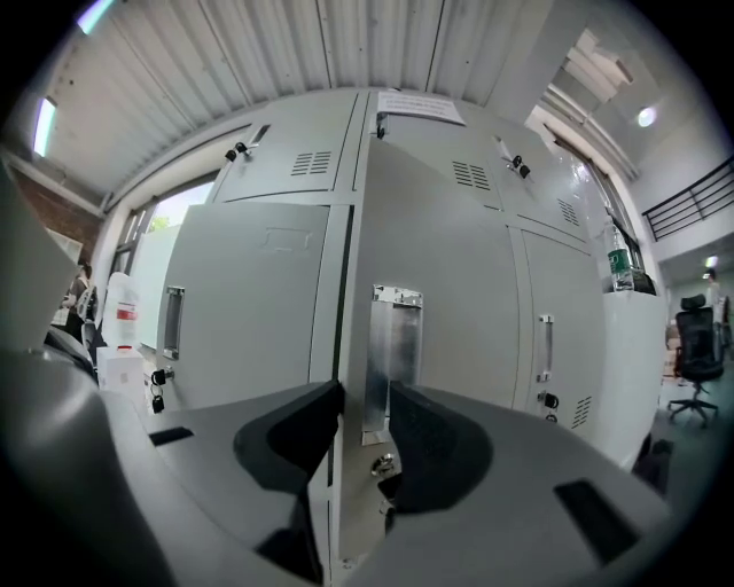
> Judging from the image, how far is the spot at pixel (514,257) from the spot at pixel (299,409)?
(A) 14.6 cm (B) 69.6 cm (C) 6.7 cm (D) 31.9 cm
(D) 31.9 cm
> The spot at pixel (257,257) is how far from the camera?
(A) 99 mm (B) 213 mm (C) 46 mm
(B) 213 mm
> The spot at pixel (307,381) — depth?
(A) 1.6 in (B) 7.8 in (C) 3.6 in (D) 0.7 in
(B) 7.8 in
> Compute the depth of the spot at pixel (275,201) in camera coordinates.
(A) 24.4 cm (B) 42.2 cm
(A) 24.4 cm
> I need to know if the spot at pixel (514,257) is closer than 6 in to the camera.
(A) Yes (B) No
(B) No
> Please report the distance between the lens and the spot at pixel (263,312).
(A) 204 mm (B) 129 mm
(A) 204 mm
